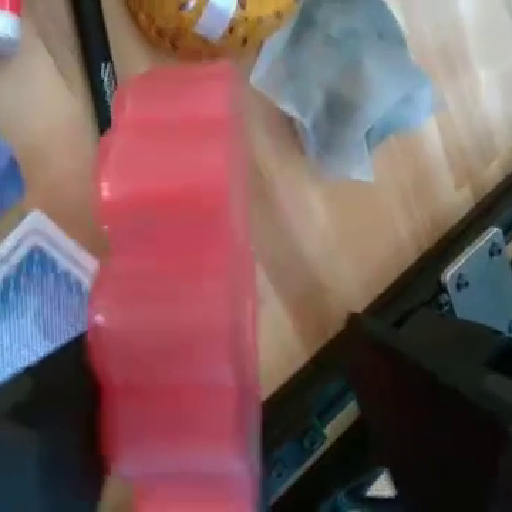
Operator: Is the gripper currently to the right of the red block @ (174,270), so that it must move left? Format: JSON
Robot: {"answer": true}
